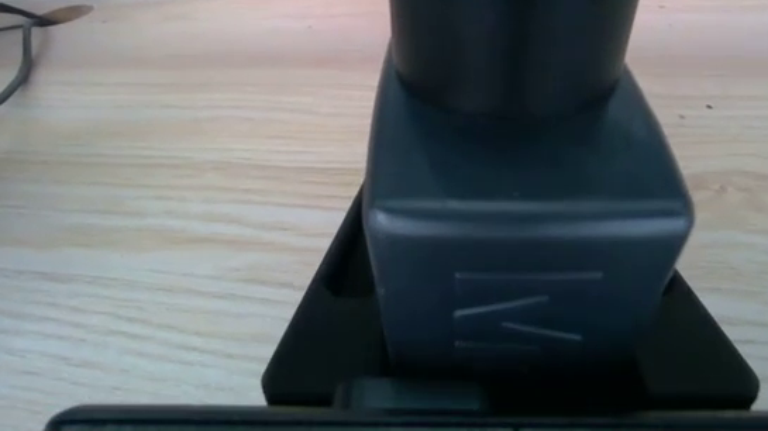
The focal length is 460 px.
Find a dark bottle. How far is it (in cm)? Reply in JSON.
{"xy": [527, 204], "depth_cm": 5.4}
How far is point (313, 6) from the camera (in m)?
0.346
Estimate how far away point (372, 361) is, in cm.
7.0
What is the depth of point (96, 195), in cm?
21.0
